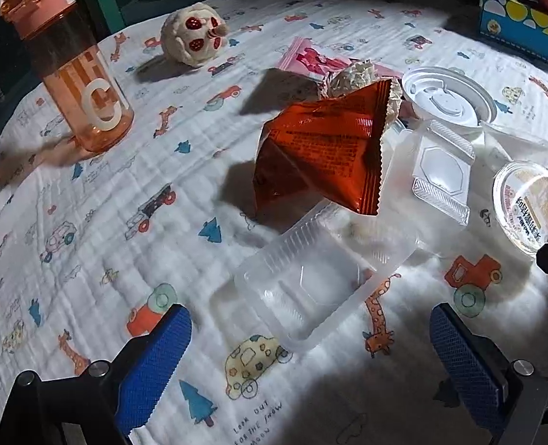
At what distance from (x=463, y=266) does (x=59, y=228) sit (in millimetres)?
343

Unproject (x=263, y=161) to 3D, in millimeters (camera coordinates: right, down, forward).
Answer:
(-7, -39, 187)

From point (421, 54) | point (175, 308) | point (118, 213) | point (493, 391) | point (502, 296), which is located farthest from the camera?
point (421, 54)

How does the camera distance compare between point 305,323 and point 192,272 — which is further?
point 192,272

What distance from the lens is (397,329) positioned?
145 millimetres

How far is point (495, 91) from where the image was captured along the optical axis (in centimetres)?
24.0

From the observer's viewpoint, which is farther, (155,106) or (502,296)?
(155,106)

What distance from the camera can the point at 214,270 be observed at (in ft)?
0.614

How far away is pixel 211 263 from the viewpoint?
191mm

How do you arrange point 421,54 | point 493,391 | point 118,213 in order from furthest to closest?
point 421,54 > point 118,213 > point 493,391

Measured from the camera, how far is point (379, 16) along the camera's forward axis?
37.9 centimetres

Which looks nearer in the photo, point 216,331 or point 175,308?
point 175,308

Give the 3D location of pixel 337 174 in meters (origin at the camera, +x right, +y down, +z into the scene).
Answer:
(0.034, -0.026, 0.157)

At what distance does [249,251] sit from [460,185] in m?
0.140

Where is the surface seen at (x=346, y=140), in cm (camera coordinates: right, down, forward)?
(4.1, -4.7, 16.3)

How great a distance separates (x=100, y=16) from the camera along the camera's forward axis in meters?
0.347

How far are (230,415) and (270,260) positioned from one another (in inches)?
3.79

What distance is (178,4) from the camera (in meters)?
0.453

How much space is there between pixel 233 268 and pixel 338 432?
4.55 inches

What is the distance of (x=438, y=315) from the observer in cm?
9.7

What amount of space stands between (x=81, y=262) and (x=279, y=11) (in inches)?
19.72

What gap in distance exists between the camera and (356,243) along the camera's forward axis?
17.8cm

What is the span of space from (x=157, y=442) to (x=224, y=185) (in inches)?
7.28
